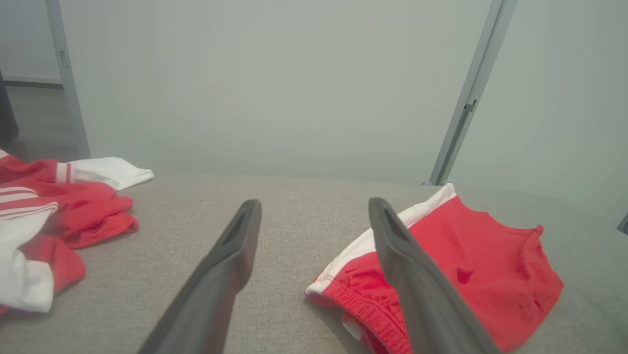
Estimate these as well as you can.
* **the spot at x=586, y=124 camera range (mm):** 803
* **the spot at x=368, y=63 depth beyond the spot at x=400, y=270 (mm):** 580
* **line length the spot at x=294, y=45 to the spot at x=400, y=270 (mm):** 631
* **the spot at x=294, y=45 depth value (mm):** 615
